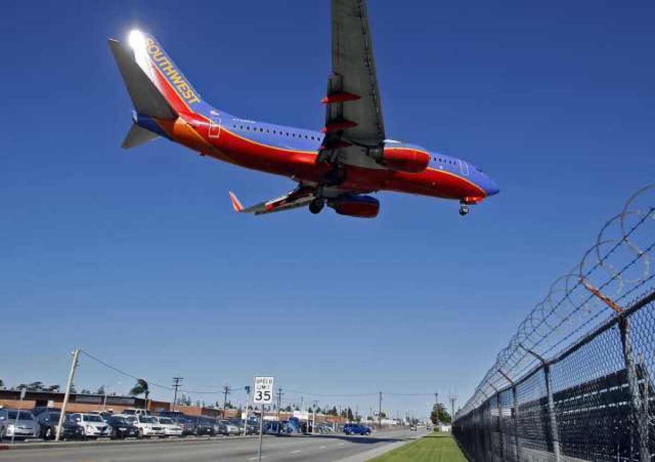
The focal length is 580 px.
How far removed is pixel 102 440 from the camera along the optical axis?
3325 cm

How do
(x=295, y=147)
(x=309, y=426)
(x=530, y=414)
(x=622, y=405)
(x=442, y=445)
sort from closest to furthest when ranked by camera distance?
(x=622, y=405), (x=530, y=414), (x=295, y=147), (x=442, y=445), (x=309, y=426)

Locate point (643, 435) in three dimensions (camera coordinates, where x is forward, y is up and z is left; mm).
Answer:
(3873, -1375, -2128)

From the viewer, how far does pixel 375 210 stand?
29.1 metres

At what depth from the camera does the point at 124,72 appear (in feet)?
75.3

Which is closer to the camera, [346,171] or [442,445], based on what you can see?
[346,171]

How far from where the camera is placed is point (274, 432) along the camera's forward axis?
195 feet

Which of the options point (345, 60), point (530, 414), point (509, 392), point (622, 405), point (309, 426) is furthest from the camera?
point (309, 426)

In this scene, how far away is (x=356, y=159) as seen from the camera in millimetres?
25594

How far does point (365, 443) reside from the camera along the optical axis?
4553 cm

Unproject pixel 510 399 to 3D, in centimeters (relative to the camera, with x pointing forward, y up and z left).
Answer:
(1055, -309, -336)

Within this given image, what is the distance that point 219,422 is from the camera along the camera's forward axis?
5241 cm

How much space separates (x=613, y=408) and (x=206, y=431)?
160 ft

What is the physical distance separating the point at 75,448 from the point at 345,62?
64.3 ft

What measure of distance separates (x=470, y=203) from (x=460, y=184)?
1.52 m

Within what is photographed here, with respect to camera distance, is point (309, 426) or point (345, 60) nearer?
point (345, 60)

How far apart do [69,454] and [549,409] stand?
19.4 m

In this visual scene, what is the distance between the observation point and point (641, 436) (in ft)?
12.7

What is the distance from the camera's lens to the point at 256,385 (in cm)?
1753

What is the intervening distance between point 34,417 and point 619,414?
3228 centimetres

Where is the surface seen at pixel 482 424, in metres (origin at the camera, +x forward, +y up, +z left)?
(16.38, -5.50, -4.40)

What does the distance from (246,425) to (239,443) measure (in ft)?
74.6

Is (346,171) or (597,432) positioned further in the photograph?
(346,171)
